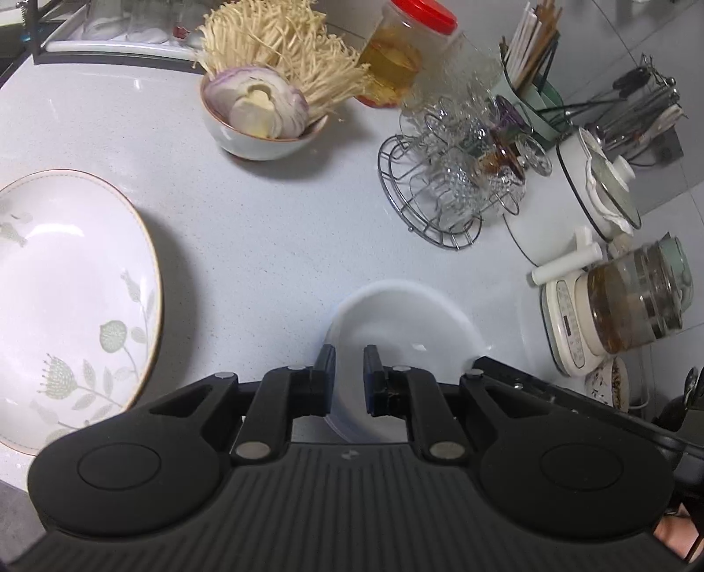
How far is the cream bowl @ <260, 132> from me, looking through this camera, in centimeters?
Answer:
Roughly 22.6 cm.
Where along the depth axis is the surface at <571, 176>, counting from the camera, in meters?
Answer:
Roughly 0.358 m.
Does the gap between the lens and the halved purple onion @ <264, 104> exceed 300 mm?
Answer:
No
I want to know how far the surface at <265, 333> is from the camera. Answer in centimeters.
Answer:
24.3 cm from the camera.
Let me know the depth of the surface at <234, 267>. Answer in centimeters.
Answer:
The depth is 25.1 cm.
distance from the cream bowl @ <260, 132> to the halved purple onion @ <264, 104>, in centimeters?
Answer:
Around 2.5 cm, point to point.
